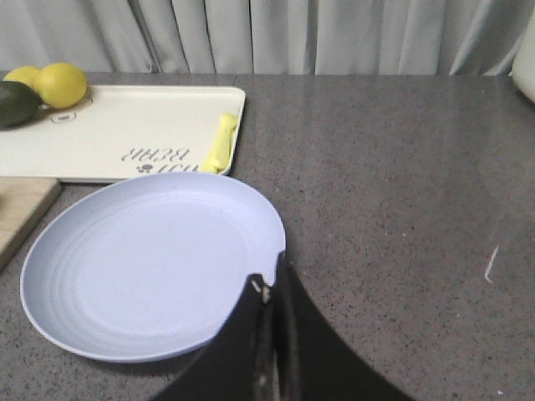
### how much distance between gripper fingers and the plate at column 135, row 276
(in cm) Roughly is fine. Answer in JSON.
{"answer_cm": 29}

